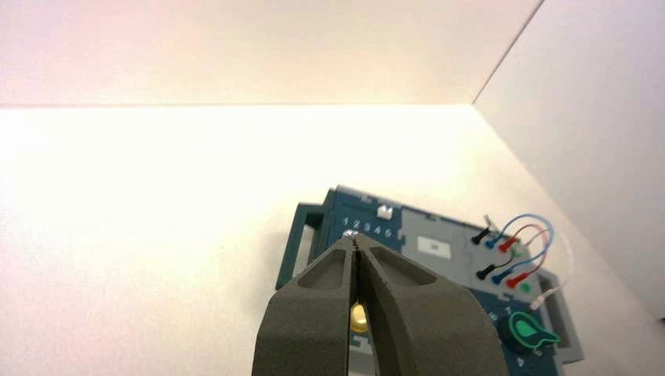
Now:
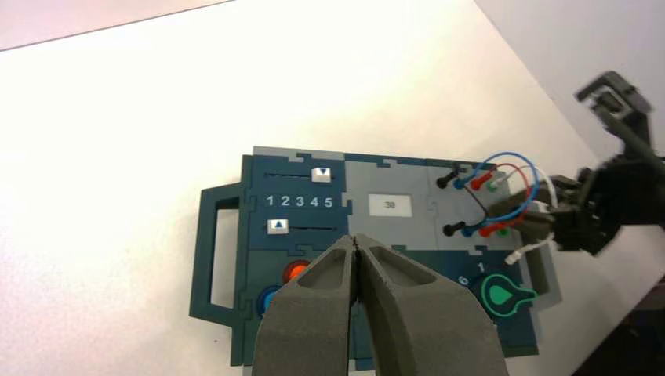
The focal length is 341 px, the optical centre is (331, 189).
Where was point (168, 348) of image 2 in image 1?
[238, 328]
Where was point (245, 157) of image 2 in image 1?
[330, 190]
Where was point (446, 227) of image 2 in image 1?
[478, 272]
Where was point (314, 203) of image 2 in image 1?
[377, 231]
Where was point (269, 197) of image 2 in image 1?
[345, 219]
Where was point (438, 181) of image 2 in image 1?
[473, 239]
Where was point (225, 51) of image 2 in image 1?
[315, 133]
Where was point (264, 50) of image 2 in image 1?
[342, 138]
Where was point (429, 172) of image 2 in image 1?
[466, 231]
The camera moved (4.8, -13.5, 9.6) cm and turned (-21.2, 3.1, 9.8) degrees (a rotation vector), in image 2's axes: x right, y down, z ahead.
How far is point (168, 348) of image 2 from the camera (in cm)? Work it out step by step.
Match in image 1: (238, 328)
Lens distortion: small
Without the rotation = (238, 328) rotated by (21.2, -3.1, -9.8) degrees = (239, 210)
Shift in y = 210 - 348 = -138 px
Pixels from centre = 210 - 189 = 21 px
Depth = (focal length * move down - pixels from centre * move ahead) / shift = (341 * (-13.5) - 21 * 9.6) / (-138) = (-4603.5 - 201.6) / (-138) = -4805.1 / (-138) = 34.8 cm
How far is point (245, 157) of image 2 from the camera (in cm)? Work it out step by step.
Match in image 1: (330, 190)
Lens distortion: small
Without the rotation = (330, 190) rotated by (21.2, -3.1, -9.8) degrees = (299, 60)
Shift in y = 60 - 157 = -97 px
Pixels from centre = 60 - 189 = -129 px
Depth = (focal length * move down - pixels from centre * move ahead) / shift = (341 * (-13.5) - (-129) * 9.6) / (-97) = (-4603.5 - (-1238.4)) / (-97) = -3365.1 / (-97) = 34.7 cm
